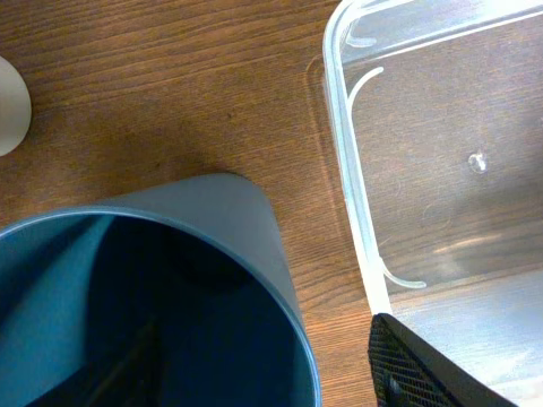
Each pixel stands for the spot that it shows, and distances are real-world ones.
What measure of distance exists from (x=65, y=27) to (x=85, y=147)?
0.073 meters

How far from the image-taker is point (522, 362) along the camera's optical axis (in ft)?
0.852

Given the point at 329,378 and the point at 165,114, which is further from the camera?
the point at 329,378

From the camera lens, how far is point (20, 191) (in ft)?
0.799

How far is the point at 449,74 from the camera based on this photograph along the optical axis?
22.4cm

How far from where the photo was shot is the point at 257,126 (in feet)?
0.761

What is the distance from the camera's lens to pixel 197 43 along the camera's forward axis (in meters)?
0.223

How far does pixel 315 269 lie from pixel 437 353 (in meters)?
0.178

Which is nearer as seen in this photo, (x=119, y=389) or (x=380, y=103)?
(x=119, y=389)

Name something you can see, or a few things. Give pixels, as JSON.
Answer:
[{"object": "cup", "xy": [112, 305]}]

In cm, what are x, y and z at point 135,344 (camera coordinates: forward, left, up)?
(7.6, 2.8, -2.9)

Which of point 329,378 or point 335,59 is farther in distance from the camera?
point 329,378

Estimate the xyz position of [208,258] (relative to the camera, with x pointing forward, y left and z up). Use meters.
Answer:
(0.238, 0.041, -0.036)

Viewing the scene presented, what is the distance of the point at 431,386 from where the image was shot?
0.061 m

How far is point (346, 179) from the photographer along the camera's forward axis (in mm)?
238

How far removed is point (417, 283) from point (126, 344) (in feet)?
0.717

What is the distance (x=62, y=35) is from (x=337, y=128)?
180 mm

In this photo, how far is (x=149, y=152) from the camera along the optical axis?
0.236 metres
